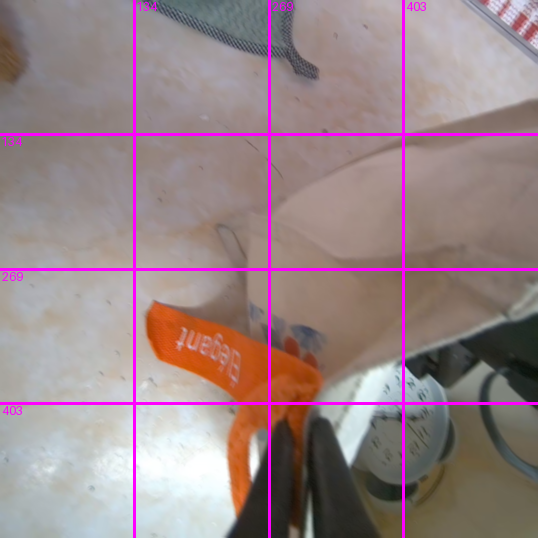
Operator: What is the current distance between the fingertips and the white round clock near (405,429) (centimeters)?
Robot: The gap is 24.0 centimeters.
